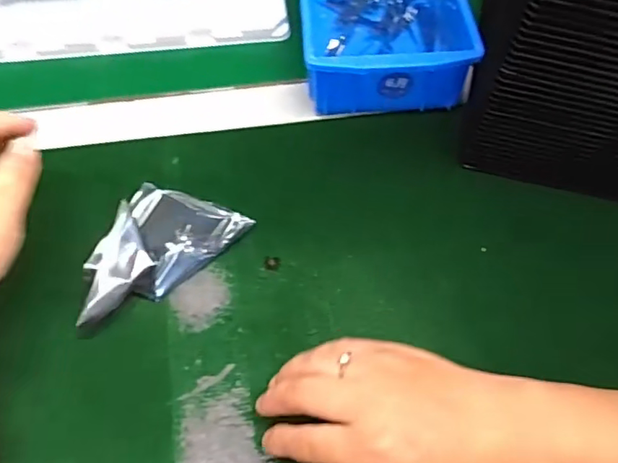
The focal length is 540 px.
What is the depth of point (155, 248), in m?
0.350
